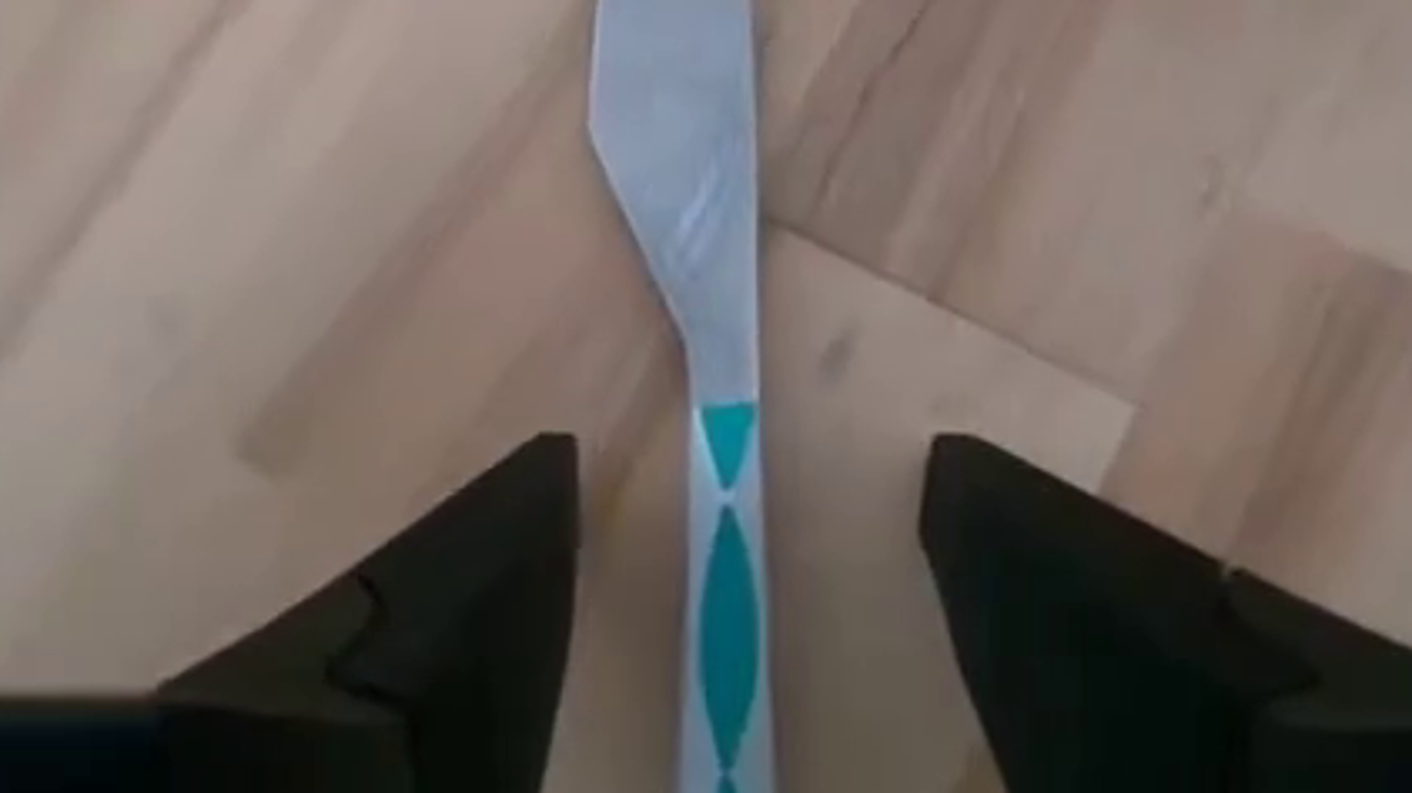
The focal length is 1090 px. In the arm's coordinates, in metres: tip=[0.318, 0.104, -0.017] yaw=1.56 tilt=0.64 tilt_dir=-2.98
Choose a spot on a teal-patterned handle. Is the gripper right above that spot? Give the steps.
Teal-patterned handle: at (724, 647)
Where the gripper would land: (761, 492)
Gap right in the picture ≈ -0.004 m
Gap up in the picture ≈ -0.015 m
Picture right, in the arm's axes = (cos(yaw), sin(yaw)) = (cos(1.56), sin(1.56)) = (0.011, 1.000)
Picture up, in the arm's axes = (-sin(yaw), cos(yaw)) = (-1.000, 0.011)
Move = gap right * picture right + gap up * picture up = -0.004 * (0.011, 1.000) + (-0.015) * (-1.000, 0.011) = (0.015, -0.004) m
New position = tip + move = (0.318, 0.104) + (0.015, -0.004) = (0.333, 0.100) m
Length of the move = sqrt(0.015^2 + (-0.004)^2) = 0.016 m
Lined up (within 0.02 m)? 0.016 < 0.02, so yes
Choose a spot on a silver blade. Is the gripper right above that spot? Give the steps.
Silver blade: at (677, 61)
Where the gripper would land: (761, 492)
Gap right in the picture ≈ -0.007 m
Gap up in the picture ≈ 0.042 m
Picture right, in the arm's axes = (cos(yaw), sin(yaw)) = (cos(1.56), sin(1.56)) = (0.011, 1.000)
Picture up, in the arm's axes = (-sin(yaw), cos(yaw)) = (-1.000, 0.011)
Move = gap right * picture right + gap up * picture up = -0.007 * (0.011, 1.000) + 0.042 * (-1.000, 0.011) = (-0.042, -0.007) m
New position = tip + move = (0.318, 0.104) + (-0.042, -0.007) = (0.276, 0.097) m
Length of the move = sqrt((-0.042)^2 + (-0.007)^2) = 0.043 m
Lined up (within 0.02 m)? 0.043 >= 0.02, so no
